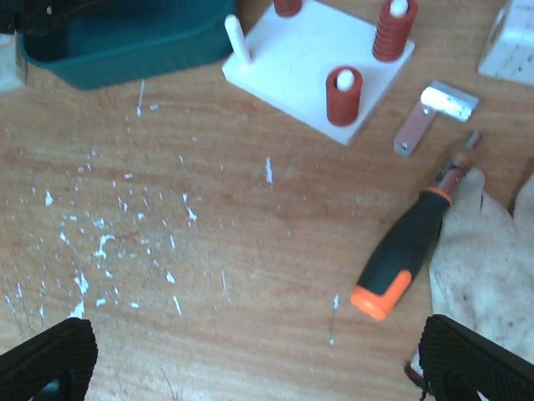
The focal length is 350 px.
In the direction the fingers point, how far is the white base plate seen at x=296, y=51 ahead of the jaws, in cm? -> That'd be 32.8 cm.
In which direction and by how much should the end effector translate sideways to align with the white base plate seen at x=296, y=51, in cm? -> I'd say 3.7 cm right.
In the camera's picture, would you move the gripper up or down to point at the white base plate seen at x=296, y=51? -> Up, in the image.
